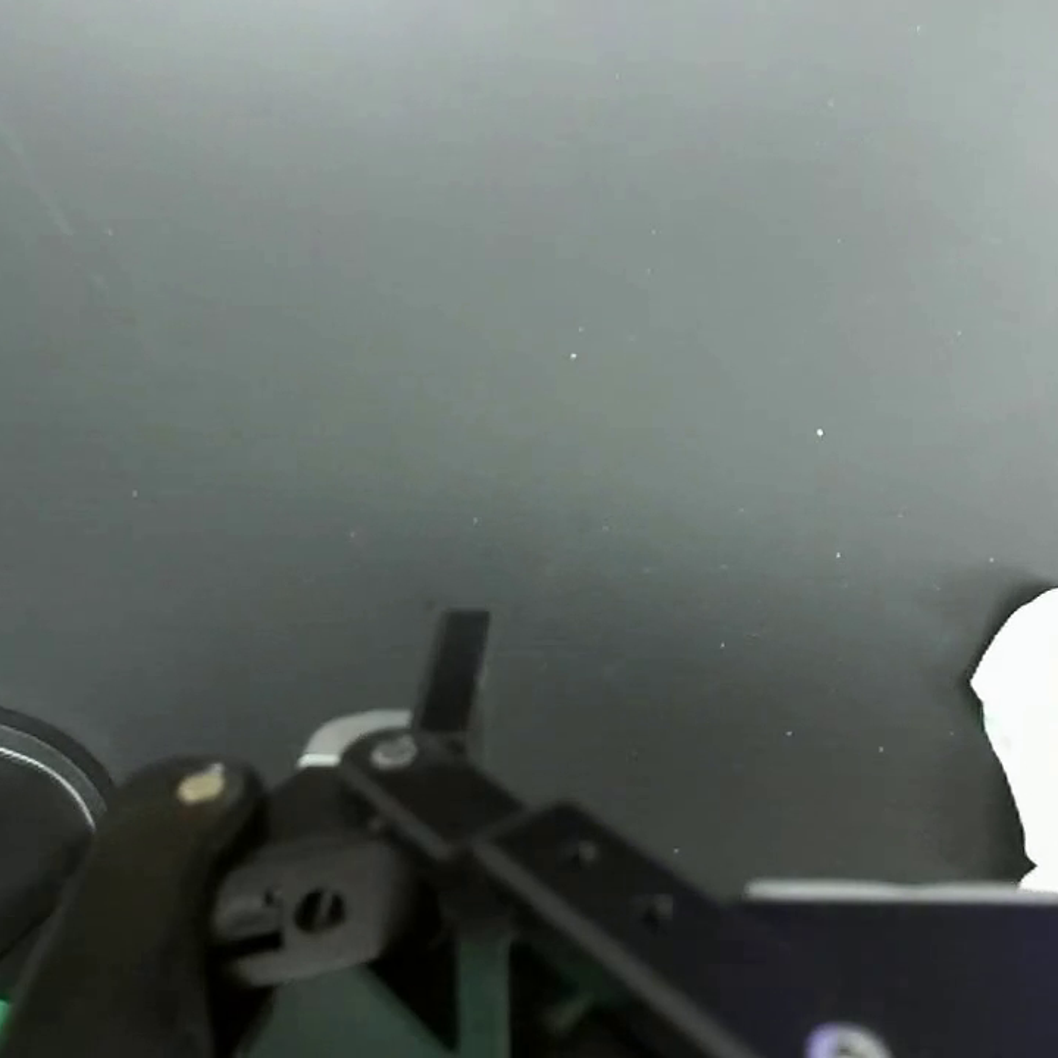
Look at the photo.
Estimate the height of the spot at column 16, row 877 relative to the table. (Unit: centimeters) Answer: about 6.7 cm
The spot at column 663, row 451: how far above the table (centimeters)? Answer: about 0.0 cm
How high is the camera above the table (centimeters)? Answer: about 51.0 cm
